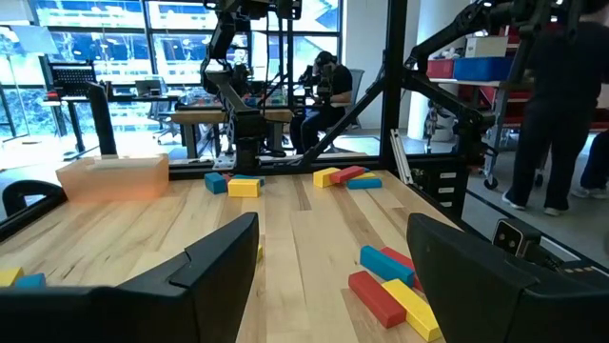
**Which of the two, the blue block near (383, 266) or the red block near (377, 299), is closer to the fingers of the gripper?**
the red block

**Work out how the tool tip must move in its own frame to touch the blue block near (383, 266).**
right by 8.3 cm, down by 17.9 cm, forward by 22.0 cm

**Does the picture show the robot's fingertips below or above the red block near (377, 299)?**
above

